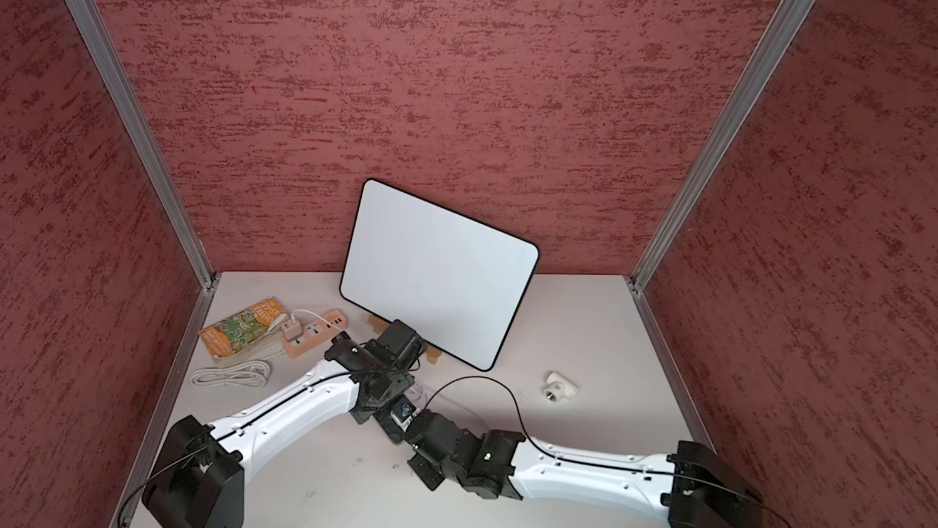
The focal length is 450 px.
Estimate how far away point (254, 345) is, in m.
1.04
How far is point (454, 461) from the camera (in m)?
0.61
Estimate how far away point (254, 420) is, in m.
0.48
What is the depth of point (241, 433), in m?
0.47
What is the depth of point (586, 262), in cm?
123.7
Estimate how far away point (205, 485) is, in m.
0.43
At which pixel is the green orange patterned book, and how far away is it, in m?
(256, 332), 1.076 m
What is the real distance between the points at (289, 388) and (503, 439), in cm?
28.5
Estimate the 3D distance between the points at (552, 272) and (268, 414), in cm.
98.6
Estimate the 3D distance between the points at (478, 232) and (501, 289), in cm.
12.1
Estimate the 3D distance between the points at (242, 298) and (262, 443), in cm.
77.3
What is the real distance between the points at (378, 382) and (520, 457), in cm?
20.2
